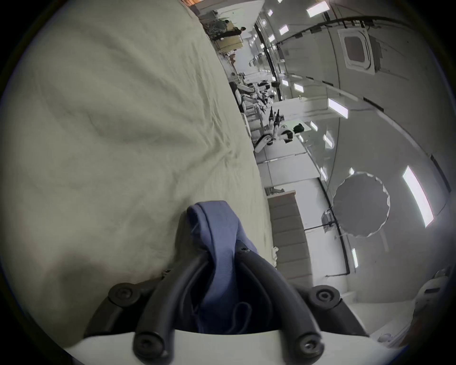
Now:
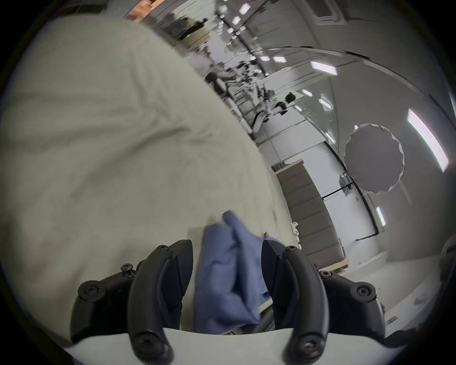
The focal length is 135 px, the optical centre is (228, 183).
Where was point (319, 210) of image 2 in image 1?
[299, 241]
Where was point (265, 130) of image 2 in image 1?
[265, 152]
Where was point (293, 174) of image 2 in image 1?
[283, 203]
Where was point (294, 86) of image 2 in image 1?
[304, 117]
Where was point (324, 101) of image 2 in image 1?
[328, 138]
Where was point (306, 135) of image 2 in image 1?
[302, 167]
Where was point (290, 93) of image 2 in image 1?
[299, 124]
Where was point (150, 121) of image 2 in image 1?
[212, 137]
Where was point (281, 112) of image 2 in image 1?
[286, 140]
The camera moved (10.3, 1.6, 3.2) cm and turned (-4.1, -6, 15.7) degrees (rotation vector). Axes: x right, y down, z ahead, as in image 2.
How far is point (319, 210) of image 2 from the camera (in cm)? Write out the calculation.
In image 1: (299, 241)
Lens distortion: too large to triangulate
Depth ≈ 102.3 cm
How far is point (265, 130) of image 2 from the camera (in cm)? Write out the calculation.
In image 1: (265, 152)
Lens distortion: small
With the camera's turn undone = (265, 152) rotated by (4.1, 6, -15.7) degrees = (270, 129)
Disparity in x = 270 − 265 = 5 px, too small to triangulate
Depth ≈ 388.1 cm
